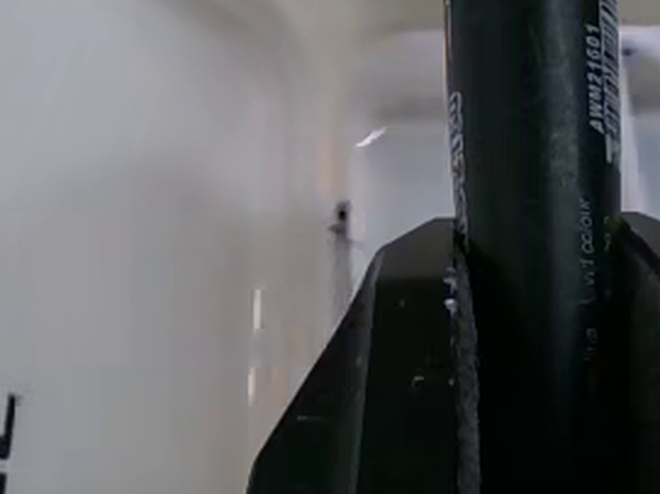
1. Which is farther from the spot the photo was taken from, the spot at pixel (157, 156) or the point located at (529, 52)?
the spot at pixel (157, 156)
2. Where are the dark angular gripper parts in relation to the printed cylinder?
Next to it, on both sides
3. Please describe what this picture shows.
A dark cylindrical object with pale printed lettering and a barcode stands upright close to the camera, with dark angular gripper parts beside it and a blurry, pale background behind.
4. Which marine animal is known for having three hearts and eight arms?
The octopus
5. Is the spot at pixel (310, 259) or the spot at pixel (347, 361) the nearer one?
the spot at pixel (347, 361)
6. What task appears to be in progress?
The gripper appears to be holding or handling an object.
